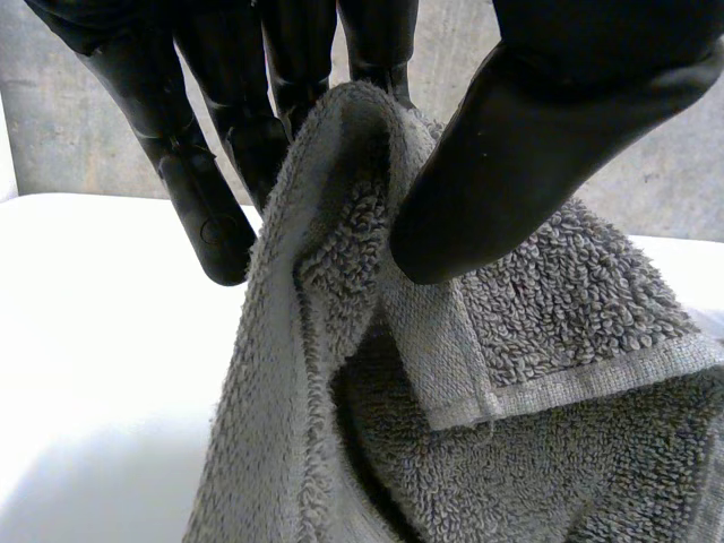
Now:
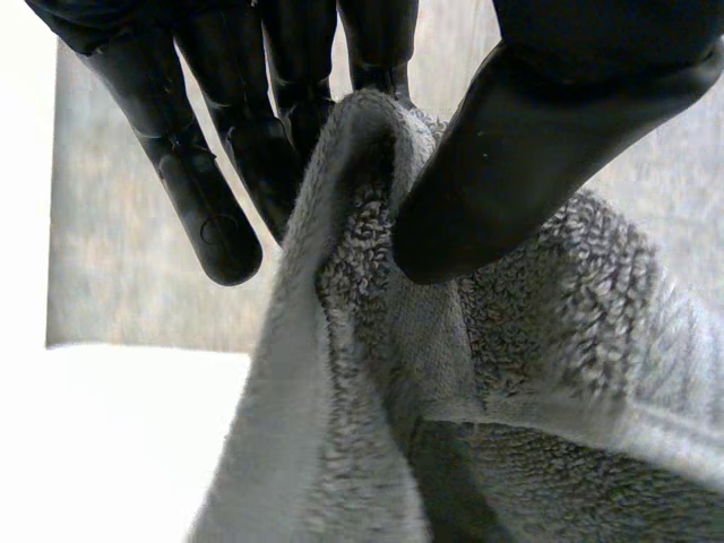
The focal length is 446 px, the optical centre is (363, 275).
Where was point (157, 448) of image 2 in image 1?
[145, 280]
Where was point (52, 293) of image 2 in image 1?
[14, 136]
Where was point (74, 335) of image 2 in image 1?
[46, 185]
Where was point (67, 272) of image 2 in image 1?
[26, 111]
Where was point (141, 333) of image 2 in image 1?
[121, 182]
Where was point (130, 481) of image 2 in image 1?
[120, 305]
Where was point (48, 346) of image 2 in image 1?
[21, 194]
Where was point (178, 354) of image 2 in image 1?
[160, 203]
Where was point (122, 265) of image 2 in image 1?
[87, 104]
